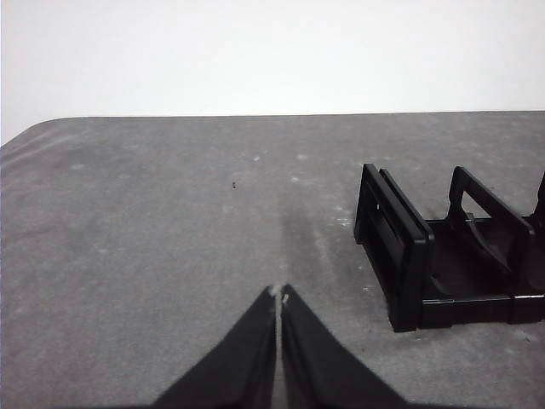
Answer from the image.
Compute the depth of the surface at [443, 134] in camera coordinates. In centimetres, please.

63.1 centimetres.

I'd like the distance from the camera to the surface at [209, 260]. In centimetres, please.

34.5 centimetres.

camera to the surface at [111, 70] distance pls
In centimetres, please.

66.9 centimetres.

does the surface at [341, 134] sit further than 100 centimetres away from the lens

No.

